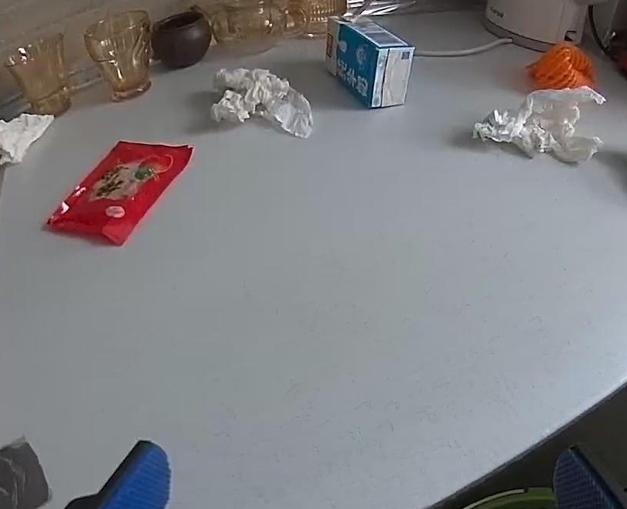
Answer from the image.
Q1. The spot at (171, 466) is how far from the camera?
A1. Roughly 0.225m from the viewpoint.

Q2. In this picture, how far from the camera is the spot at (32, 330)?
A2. That's 0.290m.

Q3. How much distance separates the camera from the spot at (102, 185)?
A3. 0.380m or so.

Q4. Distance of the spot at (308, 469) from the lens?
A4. Looks like 0.221m.

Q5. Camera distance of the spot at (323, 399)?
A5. 0.248m from the camera.

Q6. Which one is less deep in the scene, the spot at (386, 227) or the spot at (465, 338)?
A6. The spot at (465, 338), it seems.

